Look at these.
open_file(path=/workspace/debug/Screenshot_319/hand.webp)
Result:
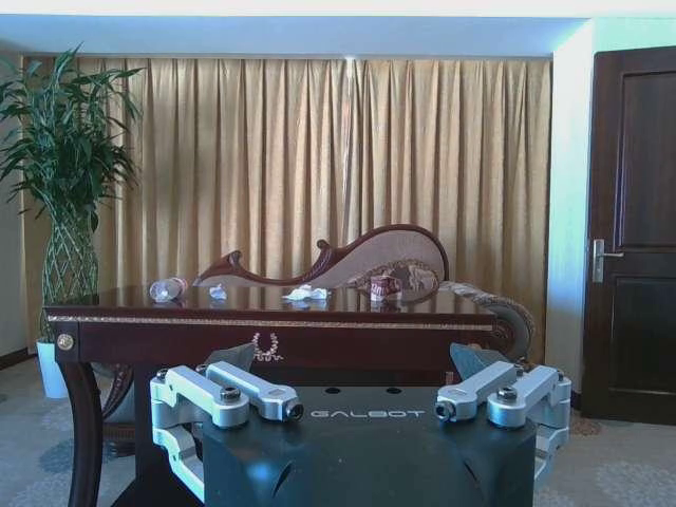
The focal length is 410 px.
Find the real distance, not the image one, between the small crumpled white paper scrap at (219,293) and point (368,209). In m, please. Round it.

2.1 metres

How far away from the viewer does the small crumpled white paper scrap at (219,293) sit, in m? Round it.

1.2 metres

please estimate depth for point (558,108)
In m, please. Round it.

2.7 metres

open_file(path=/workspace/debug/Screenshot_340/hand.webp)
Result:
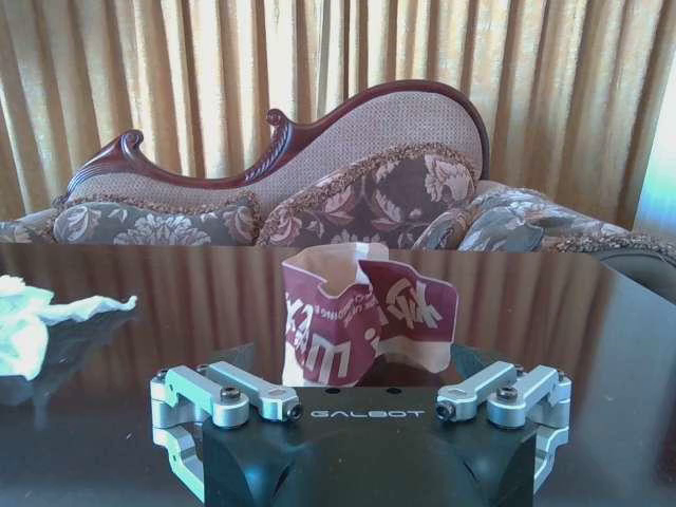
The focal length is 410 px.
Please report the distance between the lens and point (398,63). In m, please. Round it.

2.0 metres

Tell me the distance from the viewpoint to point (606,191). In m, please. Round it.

2.1 metres

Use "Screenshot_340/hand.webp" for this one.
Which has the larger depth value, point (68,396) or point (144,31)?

point (144,31)

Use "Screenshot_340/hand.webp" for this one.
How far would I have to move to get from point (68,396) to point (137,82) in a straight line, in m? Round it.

2.2 metres

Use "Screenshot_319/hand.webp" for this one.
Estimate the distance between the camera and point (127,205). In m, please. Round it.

3.2 metres

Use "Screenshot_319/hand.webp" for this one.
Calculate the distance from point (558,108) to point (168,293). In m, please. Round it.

2.7 metres

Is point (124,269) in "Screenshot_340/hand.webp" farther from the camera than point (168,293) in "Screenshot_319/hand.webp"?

no

